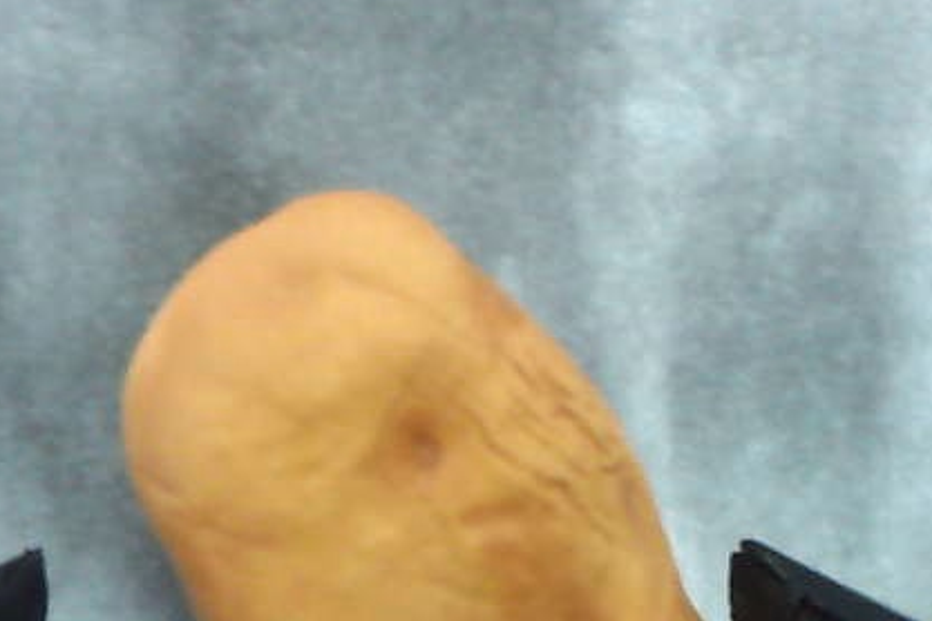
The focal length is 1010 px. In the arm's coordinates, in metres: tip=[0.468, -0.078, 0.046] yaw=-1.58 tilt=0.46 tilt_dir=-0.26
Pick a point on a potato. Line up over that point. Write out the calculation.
Potato: pixel (421, 552)
Where the gripper would land: (391, 579)
Offset right in the image ≈ 0.001 m
Offset up in the image ≈ 0.006 m
Image right, in the arm's axes = (cos(yaw), sin(yaw)) = (cos(-1.58), sin(-1.58)) = (-0.009, -1.000)
Image up, in the arm's axes = (-sin(yaw), cos(yaw)) = (1.000, -0.009)
Move = offset right * image right + offset up * image up = 0.001 * (-0.009, -1.000) + 0.006 * (1.000, -0.009) = (0.006, -0.001) m
New position = tip + move = (0.468, -0.078) + (0.006, -0.001) = (0.474, -0.079) m
Distance to move = sqrt(0.006^2 + (-0.001)^2) = 0.006 m
Lined up already (within 0.02 m)? 0.006 < 0.02, so yes
